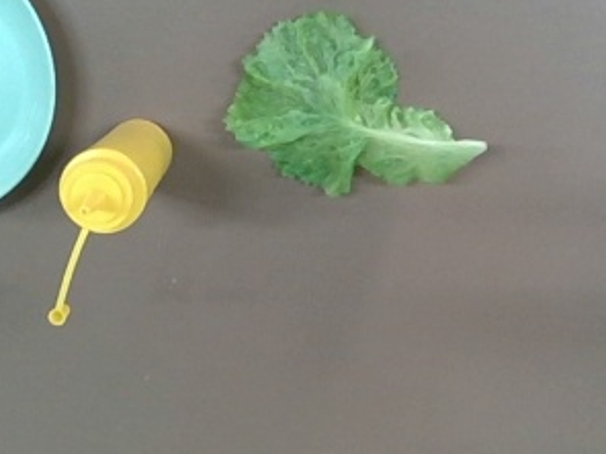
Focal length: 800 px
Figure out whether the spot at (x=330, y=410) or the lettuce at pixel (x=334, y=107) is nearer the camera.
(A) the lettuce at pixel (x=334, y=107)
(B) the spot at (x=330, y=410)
A
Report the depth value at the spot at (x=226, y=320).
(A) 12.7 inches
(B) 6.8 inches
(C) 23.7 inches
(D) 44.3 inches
C
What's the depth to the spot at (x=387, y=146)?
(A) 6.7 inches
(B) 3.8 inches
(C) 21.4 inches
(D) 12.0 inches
C
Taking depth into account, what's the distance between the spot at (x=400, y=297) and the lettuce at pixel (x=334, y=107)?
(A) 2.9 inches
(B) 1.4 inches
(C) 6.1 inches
C
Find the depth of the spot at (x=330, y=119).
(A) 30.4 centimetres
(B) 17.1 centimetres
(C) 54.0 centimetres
C
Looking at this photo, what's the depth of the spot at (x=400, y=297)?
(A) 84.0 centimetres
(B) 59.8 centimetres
B
